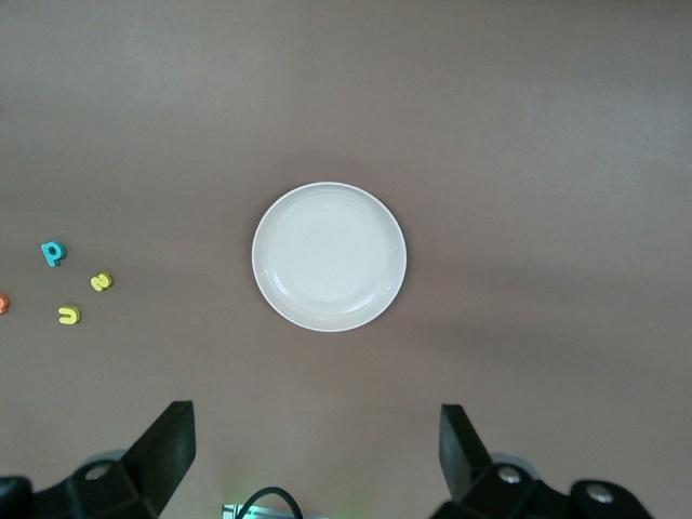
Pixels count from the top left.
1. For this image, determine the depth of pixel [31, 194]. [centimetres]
54.7 cm
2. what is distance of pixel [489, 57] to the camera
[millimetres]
494 mm
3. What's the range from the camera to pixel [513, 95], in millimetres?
504 mm
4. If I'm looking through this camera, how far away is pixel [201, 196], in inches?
21.4 in
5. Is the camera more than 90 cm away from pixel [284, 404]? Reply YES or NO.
NO
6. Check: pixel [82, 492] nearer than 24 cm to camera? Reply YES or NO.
YES
